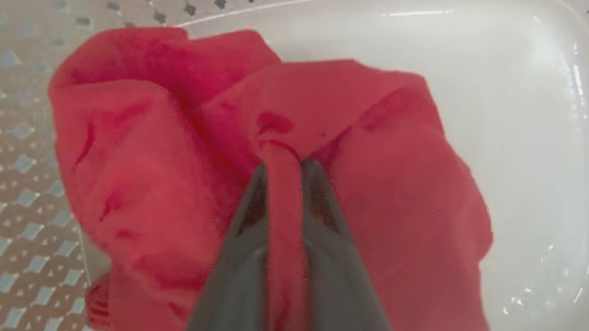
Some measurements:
Prompt: Which sits in front relative to the camera, the spot at pixel (582, 79) or the spot at pixel (85, 262)?
Response: spot at pixel (85, 262)

Prompt: What is the distance between the camera and the spot at pixel (480, 74) (inches)? Leave out the unit.
Response: 8.1

Prompt: The spot at pixel (92, 328) or the spot at pixel (513, 309), farther from camera?
Response: spot at pixel (513, 309)

Prompt: How far back from the lens is the spot at pixel (567, 119) (inches)? Leave out the unit.
Response: 8.3

Prompt: What's the range from the camera to the spot at pixel (550, 189) (inches)? Leave out the unit.
Response: 8.5

Prompt: Estimate, in the real 3D scene, the distance from the spot at pixel (550, 189) to the spot at pixel (567, 119). Answer in inches. Leave out the unit.
Response: 1.5

